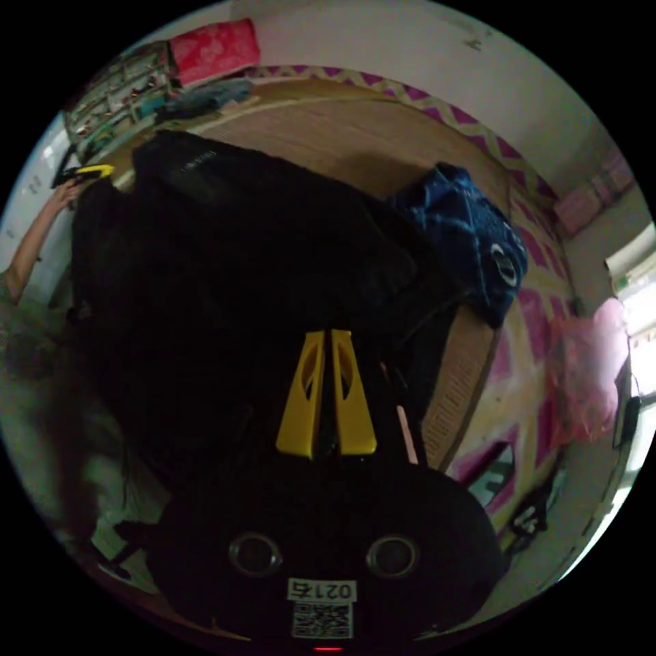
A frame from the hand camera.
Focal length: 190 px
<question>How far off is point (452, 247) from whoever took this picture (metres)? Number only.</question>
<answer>0.270</answer>
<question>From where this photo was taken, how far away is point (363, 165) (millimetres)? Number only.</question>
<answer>352</answer>
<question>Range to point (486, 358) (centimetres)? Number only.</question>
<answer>26.5</answer>
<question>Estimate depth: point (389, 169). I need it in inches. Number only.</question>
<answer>14.3</answer>
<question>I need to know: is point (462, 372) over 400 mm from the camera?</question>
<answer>nope</answer>
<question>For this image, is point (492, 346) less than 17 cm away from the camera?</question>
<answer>nope</answer>
